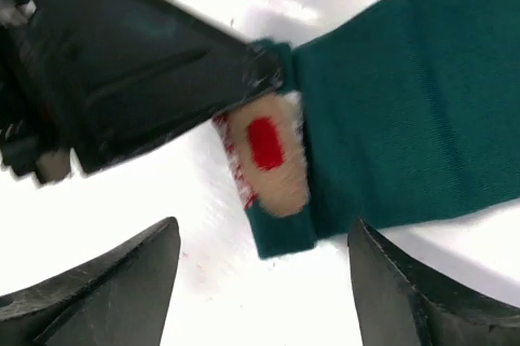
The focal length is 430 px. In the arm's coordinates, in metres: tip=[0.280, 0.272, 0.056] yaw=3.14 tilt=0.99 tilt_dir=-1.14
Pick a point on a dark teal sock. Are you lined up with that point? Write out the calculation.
Dark teal sock: at (459, 99)
Going straight down, the gripper lands at: (308, 221)
Offset right in the image: about 0.057 m
Offset up in the image: about 0.046 m
Image right, in the arm's axes = (cos(yaw), sin(yaw)) = (cos(3.14), sin(3.14)) = (-1.000, 0.002)
Image up, in the arm's axes = (-sin(yaw), cos(yaw)) = (-0.002, -1.000)
Move = offset right * image right + offset up * image up = 0.057 * (-1.000, 0.002) + 0.046 * (-0.002, -1.000) = (-0.057, -0.046) m
Goal = tip + move = (0.280, 0.272) + (-0.057, -0.046) = (0.223, 0.226) m
Distance to move = sqrt((-0.057)^2 + (-0.046)^2) = 0.073 m
Lined up (within 0.02 m)? 0.073 >= 0.02, so no
